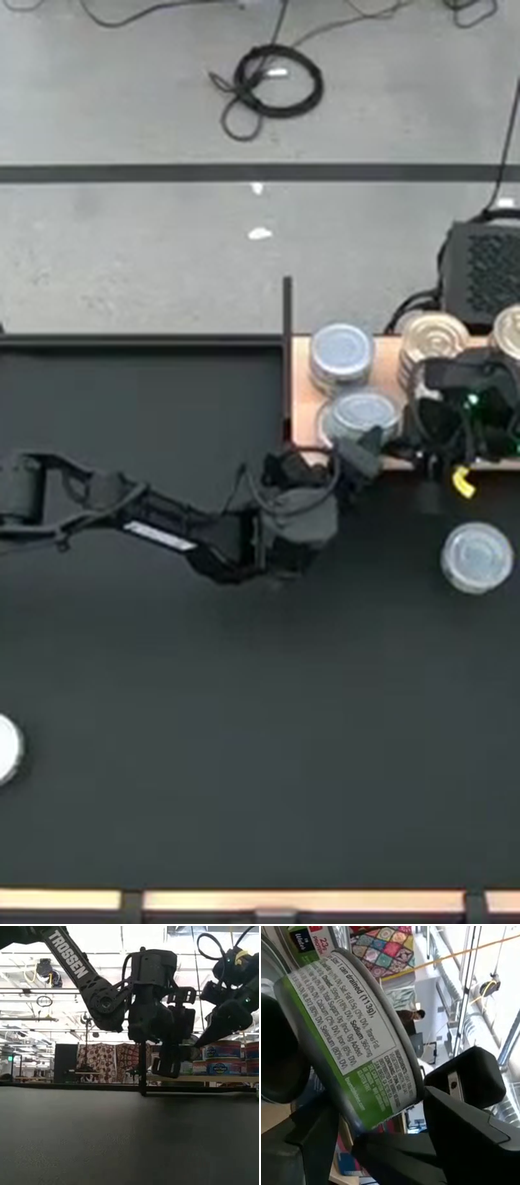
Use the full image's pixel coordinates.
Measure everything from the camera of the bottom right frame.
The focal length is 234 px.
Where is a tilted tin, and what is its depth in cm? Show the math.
Pixel: (351, 1044)
Endpoints: (311, 1062), (397, 1014)
Size in pixels = √((397 - 311)² + (1062 - 1014)²) = 98 px
Physical size ≈ 3.6 cm
Distance from the camera = focal length × physical size / size in pixels = 234 × 3.6 / 98 = 8.6 cm
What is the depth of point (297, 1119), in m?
0.072
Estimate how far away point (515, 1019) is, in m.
3.686
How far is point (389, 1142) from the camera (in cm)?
11.7
